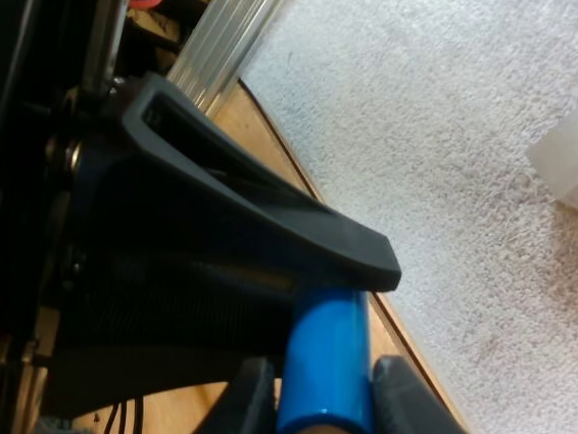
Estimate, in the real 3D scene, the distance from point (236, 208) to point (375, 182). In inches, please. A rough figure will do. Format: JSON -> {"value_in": 12}
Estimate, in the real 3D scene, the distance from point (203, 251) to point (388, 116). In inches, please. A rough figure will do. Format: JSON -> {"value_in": 12}
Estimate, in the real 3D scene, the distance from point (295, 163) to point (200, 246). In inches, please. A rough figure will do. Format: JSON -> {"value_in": 14}
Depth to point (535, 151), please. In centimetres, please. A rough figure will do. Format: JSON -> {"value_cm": 29}
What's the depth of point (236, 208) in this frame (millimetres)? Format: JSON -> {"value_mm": 120}
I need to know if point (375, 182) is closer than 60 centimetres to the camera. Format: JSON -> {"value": true}
